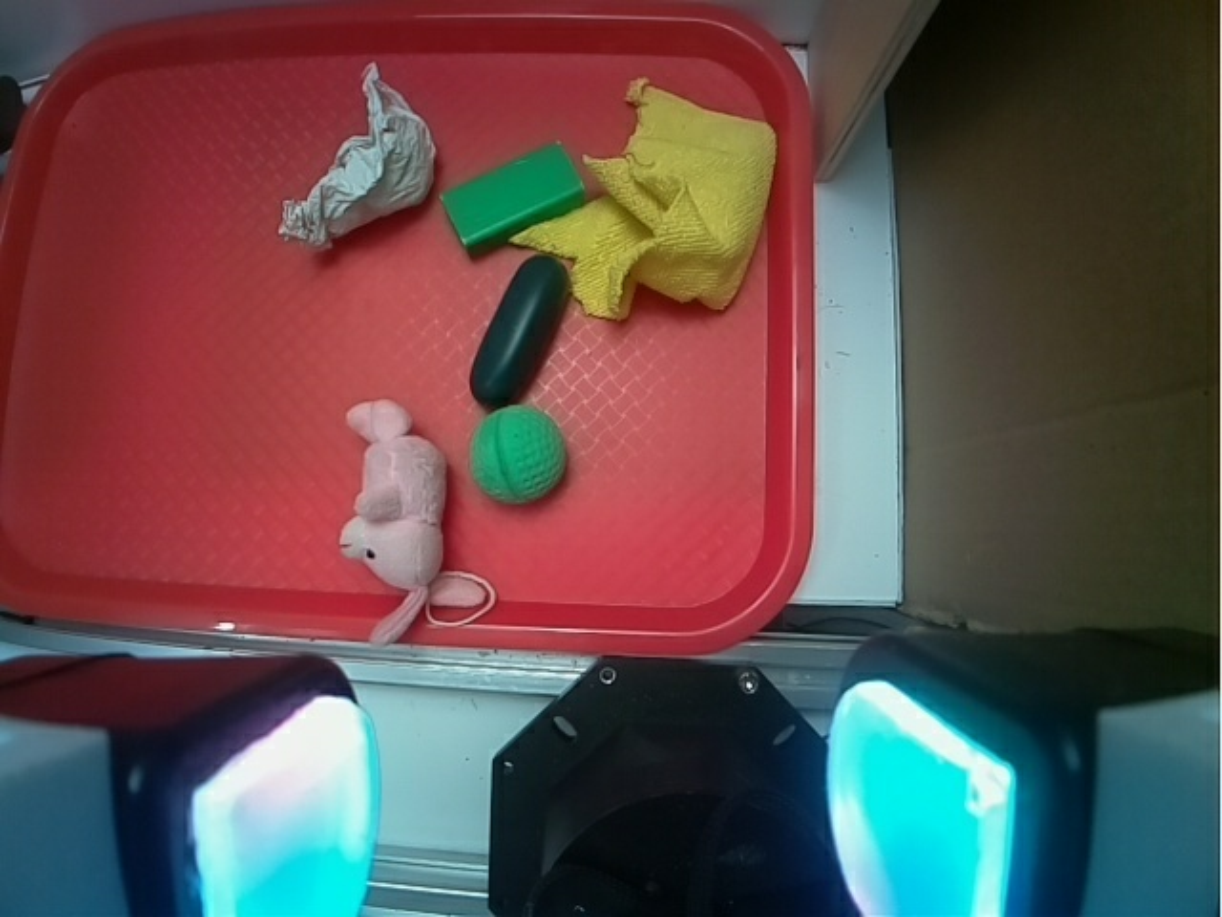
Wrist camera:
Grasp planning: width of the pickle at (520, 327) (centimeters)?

2.9 centimeters.

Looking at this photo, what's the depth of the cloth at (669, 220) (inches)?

9.6 inches.

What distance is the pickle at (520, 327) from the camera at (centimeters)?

27.8 centimeters.

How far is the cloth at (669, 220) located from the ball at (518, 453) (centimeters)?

11.0 centimeters.

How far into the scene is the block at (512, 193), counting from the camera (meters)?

0.288 meters.

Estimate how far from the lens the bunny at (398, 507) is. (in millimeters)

256 millimeters.

